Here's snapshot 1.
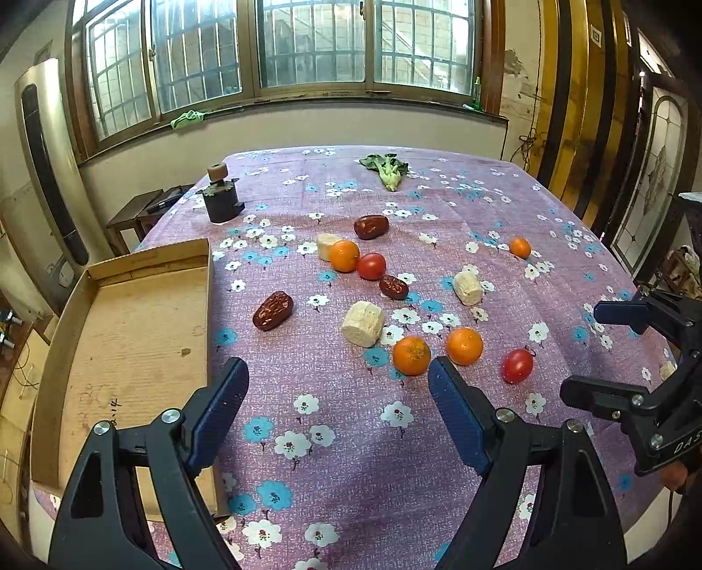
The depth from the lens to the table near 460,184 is 0.519 metres.
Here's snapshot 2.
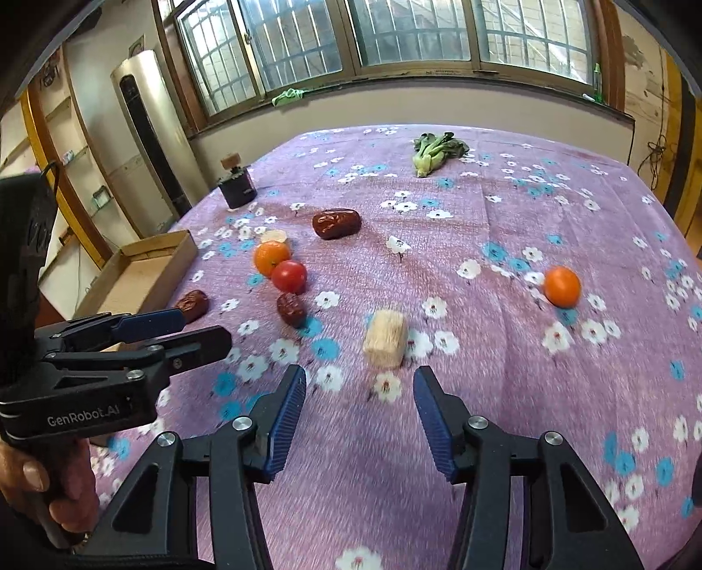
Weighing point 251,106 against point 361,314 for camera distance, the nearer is point 361,314.
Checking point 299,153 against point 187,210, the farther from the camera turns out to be point 187,210.
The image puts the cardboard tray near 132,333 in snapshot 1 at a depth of 0.234 metres.
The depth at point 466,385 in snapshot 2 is 0.154 metres.
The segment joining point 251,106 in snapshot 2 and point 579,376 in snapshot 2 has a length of 1.985 metres.
